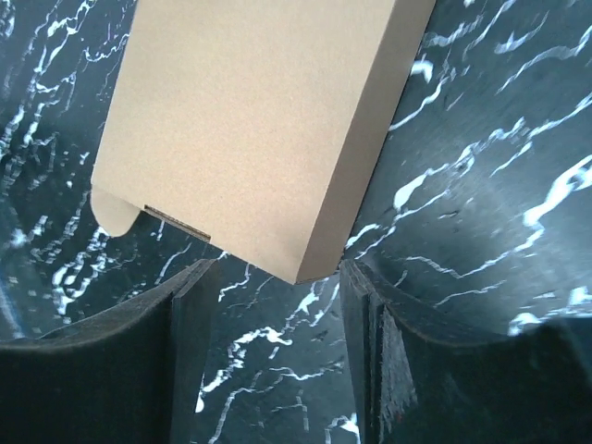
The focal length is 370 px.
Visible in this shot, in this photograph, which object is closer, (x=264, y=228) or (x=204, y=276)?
(x=204, y=276)

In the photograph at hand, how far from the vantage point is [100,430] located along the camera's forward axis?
64 millimetres

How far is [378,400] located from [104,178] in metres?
0.246

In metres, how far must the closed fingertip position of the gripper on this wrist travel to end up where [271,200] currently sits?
0.060

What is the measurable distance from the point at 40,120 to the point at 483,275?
18.40 inches

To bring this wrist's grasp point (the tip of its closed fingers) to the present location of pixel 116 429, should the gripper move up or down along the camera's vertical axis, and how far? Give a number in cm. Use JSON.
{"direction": "down", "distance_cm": 2.2}

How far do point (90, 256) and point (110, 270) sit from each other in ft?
0.108

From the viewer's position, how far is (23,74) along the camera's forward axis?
423 millimetres

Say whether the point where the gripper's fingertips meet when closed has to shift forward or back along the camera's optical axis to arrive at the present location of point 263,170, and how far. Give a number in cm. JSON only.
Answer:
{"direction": "forward", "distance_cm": 5.4}

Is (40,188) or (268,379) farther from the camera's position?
(40,188)

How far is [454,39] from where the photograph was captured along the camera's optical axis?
220 mm

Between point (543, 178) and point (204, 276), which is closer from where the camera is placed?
point (204, 276)

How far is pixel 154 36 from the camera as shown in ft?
0.793

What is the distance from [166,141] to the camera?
0.235m

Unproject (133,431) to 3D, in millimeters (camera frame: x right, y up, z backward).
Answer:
(-34, -43, -74)

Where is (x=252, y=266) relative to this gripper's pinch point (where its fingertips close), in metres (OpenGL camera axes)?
(-0.026, -0.015, -0.129)

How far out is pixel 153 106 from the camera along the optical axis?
0.791 feet

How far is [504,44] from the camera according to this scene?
0.208 meters

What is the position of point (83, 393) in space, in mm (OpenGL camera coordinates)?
(-33, -26, -55)

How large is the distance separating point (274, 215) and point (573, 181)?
161mm

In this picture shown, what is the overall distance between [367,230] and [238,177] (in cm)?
9.1

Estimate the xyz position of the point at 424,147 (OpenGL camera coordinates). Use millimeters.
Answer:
(79, 48, -226)

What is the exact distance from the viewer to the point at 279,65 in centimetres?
20.0

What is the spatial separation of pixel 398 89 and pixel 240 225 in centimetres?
12.7

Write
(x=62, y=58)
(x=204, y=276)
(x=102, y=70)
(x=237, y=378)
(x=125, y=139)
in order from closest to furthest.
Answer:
(x=204, y=276), (x=125, y=139), (x=237, y=378), (x=102, y=70), (x=62, y=58)

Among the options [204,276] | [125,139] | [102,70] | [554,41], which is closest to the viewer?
[204,276]

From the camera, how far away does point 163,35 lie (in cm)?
23.8
